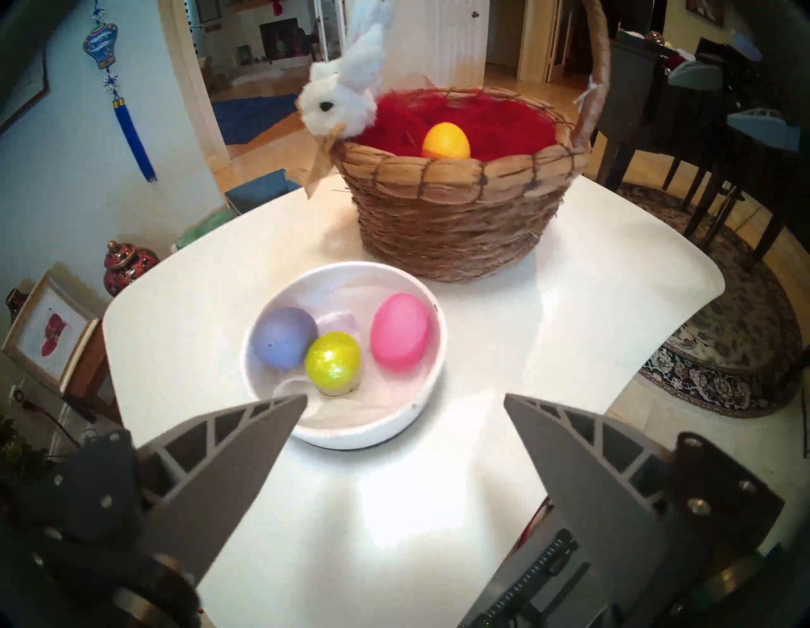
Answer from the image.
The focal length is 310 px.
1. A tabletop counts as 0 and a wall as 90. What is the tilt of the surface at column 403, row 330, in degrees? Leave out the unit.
28
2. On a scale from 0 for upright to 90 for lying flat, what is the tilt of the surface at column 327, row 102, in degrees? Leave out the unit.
17
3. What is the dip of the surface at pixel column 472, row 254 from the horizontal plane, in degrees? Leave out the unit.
82
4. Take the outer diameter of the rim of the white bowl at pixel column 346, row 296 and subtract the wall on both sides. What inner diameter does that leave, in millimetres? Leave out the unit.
128
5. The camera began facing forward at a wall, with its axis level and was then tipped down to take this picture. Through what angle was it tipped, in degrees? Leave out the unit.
51
